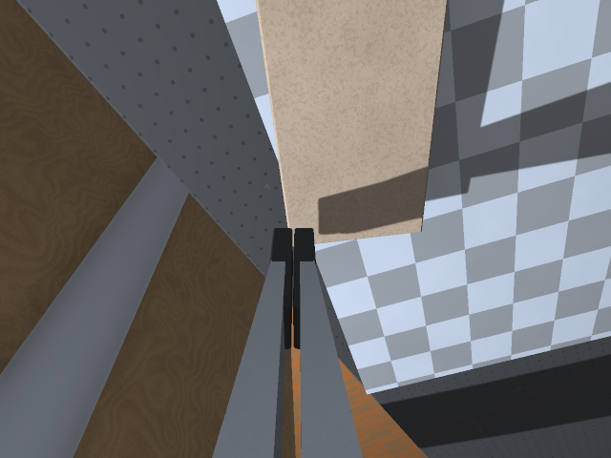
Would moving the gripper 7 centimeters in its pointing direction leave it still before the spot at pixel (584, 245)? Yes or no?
no
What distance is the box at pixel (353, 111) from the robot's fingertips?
The box is 5.3 centimeters away.
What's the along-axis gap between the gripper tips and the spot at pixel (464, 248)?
The spot at pixel (464, 248) is 4.4 centimeters ahead.
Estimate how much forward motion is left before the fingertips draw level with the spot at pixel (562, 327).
Approximately 5.1 centimeters.
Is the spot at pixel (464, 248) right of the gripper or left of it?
The spot at pixel (464, 248)? right.
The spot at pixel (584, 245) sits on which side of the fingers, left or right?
I'd say right.
